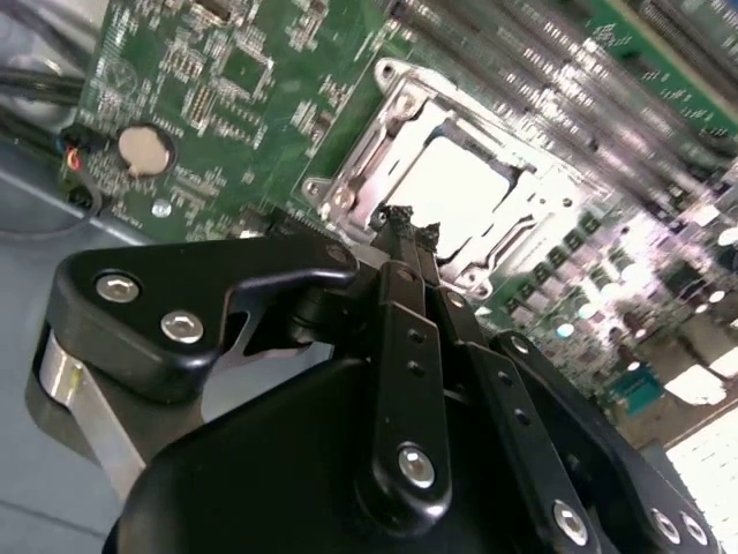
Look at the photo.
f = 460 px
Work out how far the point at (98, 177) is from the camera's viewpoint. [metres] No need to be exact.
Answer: Around 0.20 metres.
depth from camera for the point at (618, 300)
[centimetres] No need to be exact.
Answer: Around 22 centimetres.
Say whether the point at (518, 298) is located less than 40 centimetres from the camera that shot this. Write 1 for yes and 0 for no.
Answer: 1
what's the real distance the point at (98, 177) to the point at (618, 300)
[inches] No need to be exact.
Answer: Around 10 inches.
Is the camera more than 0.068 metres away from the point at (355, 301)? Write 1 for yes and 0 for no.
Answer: 1
